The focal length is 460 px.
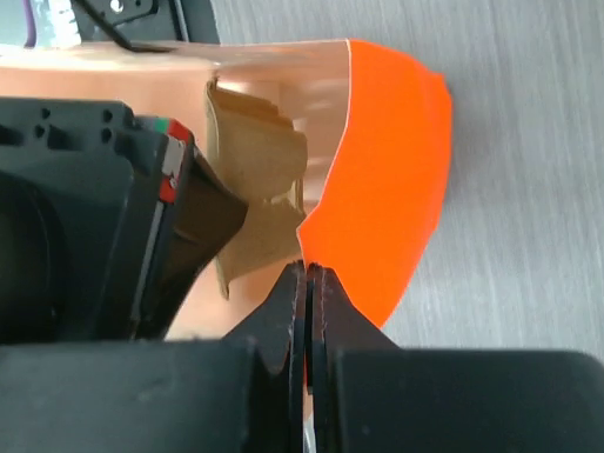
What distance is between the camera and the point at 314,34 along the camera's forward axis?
38.5 cm

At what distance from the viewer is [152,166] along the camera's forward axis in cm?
10.7

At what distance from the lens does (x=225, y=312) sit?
0.20 metres

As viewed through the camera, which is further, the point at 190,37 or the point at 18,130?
the point at 190,37

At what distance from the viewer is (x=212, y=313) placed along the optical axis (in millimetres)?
203

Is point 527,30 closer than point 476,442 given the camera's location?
No

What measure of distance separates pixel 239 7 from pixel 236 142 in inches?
10.07

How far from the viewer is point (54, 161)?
109 mm

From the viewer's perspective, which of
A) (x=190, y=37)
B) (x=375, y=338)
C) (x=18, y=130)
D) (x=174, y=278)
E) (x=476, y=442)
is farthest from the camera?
(x=190, y=37)

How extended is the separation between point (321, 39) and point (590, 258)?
0.928 feet

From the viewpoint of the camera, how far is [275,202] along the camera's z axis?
0.21 metres

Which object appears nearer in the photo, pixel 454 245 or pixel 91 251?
pixel 91 251

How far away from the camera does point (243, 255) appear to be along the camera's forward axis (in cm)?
20.6

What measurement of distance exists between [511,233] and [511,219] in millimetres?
12

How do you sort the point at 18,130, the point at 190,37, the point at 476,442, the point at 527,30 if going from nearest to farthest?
the point at 476,442 → the point at 18,130 → the point at 527,30 → the point at 190,37

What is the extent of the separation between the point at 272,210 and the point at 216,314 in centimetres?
5.2

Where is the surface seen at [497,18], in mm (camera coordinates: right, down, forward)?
(149, -159, 340)

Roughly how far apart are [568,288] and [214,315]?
304 millimetres

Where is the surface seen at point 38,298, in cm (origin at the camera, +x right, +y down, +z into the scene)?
(-5.4, 1.5, 9.6)

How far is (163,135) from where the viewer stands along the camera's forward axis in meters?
0.11

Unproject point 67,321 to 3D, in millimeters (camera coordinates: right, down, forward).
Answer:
(-50, 20, 100)

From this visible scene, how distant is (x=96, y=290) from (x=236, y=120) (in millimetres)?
116

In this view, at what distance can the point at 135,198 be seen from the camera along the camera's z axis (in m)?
0.10
